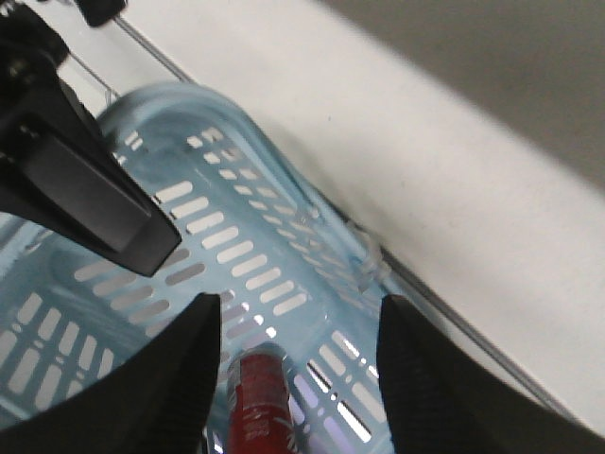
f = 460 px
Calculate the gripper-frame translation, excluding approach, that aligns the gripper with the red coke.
left 1.1 in / down 6.9 in

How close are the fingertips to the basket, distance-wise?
11.1 in

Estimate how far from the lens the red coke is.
13.1 in

